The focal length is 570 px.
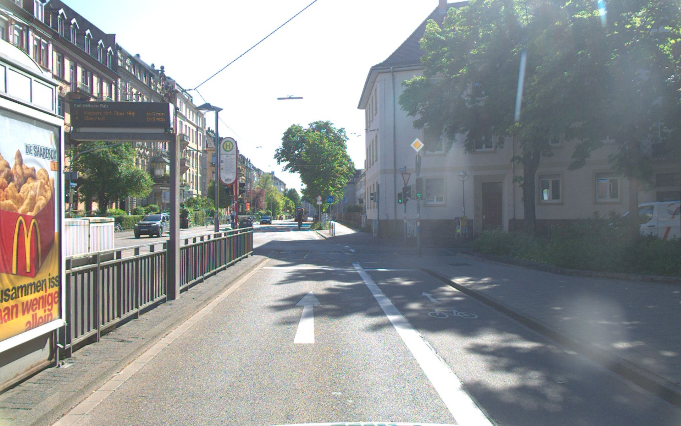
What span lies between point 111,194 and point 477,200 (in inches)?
1228

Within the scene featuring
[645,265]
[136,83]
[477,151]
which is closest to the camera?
[645,265]

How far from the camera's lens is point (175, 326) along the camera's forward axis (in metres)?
7.68

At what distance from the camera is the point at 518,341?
7.23 m

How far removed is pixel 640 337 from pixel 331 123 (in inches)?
2820

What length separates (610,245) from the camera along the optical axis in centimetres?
1260

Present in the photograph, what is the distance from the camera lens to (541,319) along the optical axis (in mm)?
8259

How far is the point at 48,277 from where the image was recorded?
5.03 metres

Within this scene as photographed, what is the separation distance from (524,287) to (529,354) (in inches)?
207

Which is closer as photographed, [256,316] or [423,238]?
[256,316]

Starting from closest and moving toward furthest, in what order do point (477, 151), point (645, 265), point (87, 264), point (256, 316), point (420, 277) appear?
point (87, 264)
point (256, 316)
point (645, 265)
point (420, 277)
point (477, 151)

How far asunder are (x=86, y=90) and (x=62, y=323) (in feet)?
175

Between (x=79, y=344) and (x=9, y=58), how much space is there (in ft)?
8.86

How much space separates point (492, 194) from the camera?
34.8m

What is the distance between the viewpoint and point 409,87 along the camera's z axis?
97.0ft

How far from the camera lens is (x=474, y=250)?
22.2 m

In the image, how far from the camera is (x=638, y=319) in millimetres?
7822

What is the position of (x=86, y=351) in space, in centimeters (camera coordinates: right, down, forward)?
(-275, 143, 607)

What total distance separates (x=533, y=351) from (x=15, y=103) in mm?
5742

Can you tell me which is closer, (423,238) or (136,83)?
(423,238)

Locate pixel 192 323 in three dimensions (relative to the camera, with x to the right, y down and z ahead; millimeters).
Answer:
(-2204, 1555, 8214)

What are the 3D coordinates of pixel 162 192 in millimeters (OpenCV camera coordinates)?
(-21985, -1942, 68705)

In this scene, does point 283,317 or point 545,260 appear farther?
point 545,260
